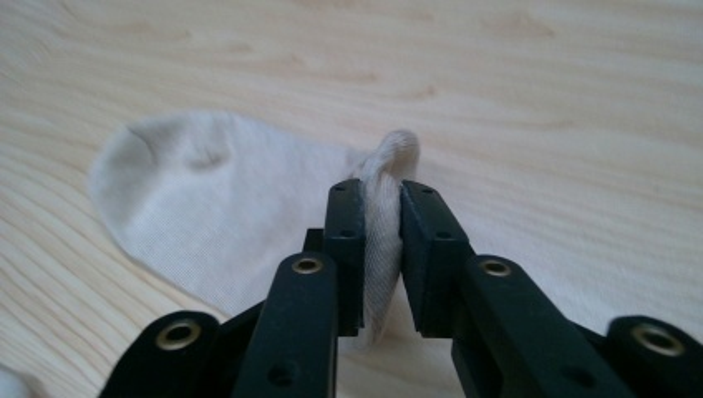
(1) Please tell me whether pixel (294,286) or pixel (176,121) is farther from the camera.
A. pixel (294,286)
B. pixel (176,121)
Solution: B.
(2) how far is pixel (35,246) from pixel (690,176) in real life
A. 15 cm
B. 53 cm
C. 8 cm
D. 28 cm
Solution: D.
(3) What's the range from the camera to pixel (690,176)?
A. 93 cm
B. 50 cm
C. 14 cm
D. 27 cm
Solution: C.
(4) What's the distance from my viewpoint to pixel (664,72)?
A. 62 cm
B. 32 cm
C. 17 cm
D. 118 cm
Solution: C.
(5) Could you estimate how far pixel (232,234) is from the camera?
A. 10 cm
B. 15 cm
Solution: B.
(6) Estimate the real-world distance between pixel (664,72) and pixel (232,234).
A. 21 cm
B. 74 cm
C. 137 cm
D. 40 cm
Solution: A.
